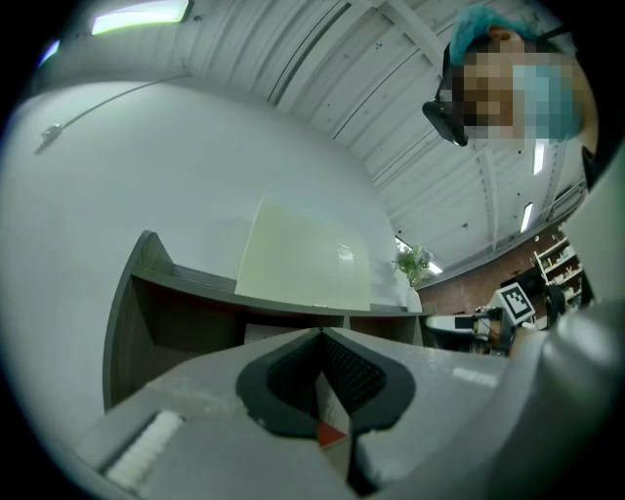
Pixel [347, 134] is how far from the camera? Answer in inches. 50 in, roughly.
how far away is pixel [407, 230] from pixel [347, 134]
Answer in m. Roughly 2.12 m in a straight line.
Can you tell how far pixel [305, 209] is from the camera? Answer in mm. I'd estimate 520 mm.
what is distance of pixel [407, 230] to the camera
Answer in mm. The camera is 2581 mm from pixel [407, 230].
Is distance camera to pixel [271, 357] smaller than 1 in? No.
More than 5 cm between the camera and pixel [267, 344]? Yes.
